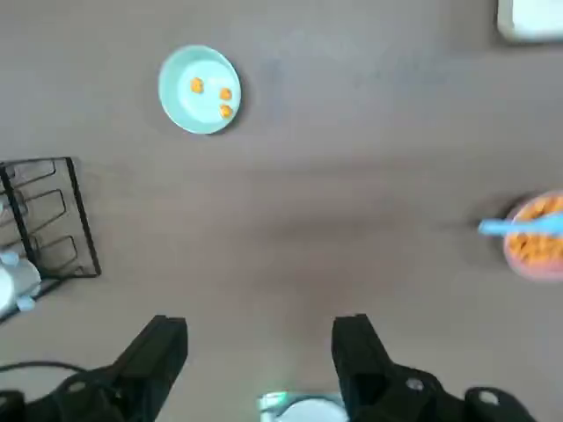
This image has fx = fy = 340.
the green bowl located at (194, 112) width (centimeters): 12
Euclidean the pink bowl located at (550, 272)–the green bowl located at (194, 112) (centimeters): 61
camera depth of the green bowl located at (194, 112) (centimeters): 54
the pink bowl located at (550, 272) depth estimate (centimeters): 52
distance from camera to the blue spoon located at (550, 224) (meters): 0.51
